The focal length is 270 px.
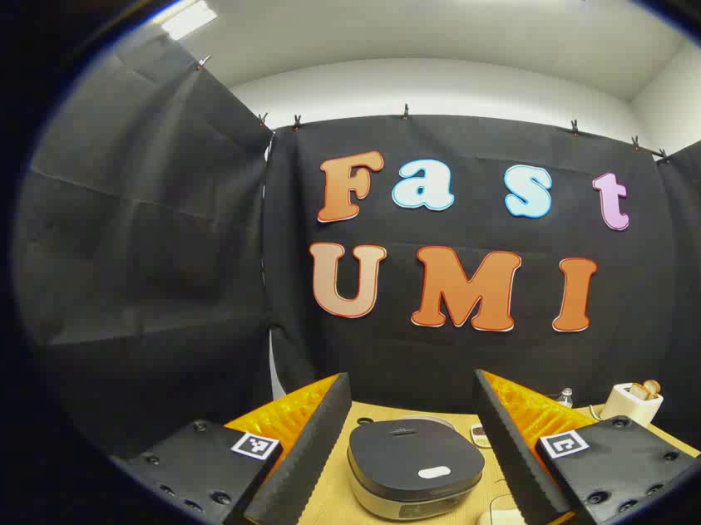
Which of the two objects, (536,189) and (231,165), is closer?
(536,189)

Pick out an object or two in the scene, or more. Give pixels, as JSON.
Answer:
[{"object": "rice cooker", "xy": [415, 467]}]

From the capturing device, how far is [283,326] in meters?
1.11

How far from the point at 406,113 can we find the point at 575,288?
1017 millimetres

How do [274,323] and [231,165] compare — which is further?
[274,323]

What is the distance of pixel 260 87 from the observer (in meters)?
1.33

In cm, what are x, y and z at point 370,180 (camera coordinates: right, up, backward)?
(6.6, 35.1, -96.3)

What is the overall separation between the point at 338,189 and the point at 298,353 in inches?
31.43

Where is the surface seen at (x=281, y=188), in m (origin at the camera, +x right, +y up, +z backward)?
(-0.323, 0.372, -1.134)

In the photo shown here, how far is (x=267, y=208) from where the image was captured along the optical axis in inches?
44.57

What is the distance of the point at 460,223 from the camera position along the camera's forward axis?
81.1 cm

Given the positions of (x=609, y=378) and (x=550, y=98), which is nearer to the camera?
(x=609, y=378)

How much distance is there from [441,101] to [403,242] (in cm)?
76.5

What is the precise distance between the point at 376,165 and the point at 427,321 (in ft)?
2.23

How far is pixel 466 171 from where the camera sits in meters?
0.81

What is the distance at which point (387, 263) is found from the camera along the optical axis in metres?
0.91

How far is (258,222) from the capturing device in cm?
114.3

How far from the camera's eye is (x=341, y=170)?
101.7cm
